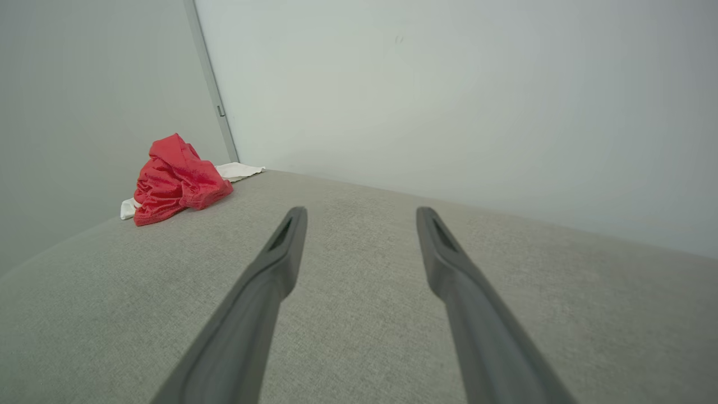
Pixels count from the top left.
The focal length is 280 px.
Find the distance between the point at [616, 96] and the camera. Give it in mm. about 405 mm
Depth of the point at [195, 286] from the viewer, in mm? about 296 mm
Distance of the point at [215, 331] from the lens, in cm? about 6.2 cm
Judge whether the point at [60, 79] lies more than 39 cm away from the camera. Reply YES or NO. YES
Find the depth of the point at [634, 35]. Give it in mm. about 368 mm
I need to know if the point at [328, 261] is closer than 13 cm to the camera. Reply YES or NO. NO
